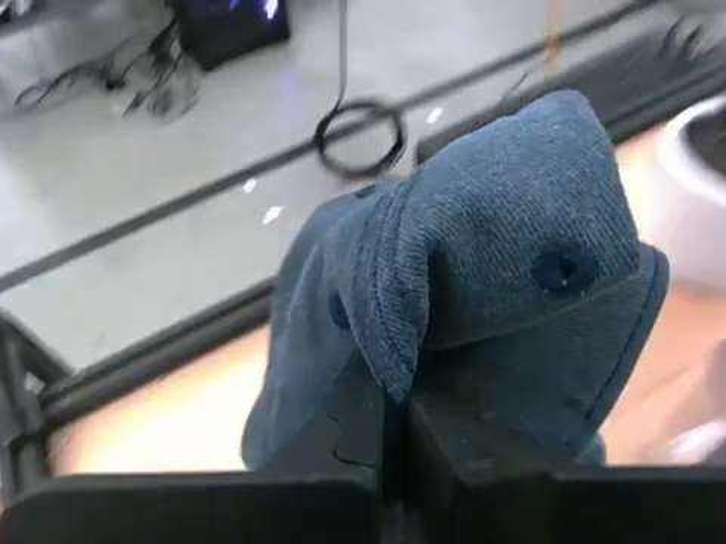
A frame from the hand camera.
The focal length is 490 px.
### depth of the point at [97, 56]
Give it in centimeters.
Approx. 218.4 centimeters

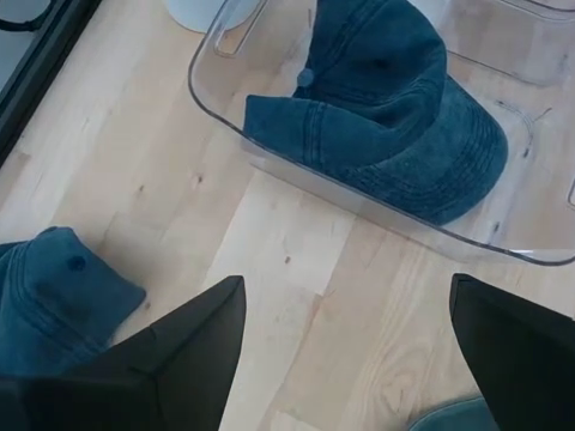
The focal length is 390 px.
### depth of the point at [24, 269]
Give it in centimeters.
Approx. 24.6 centimeters

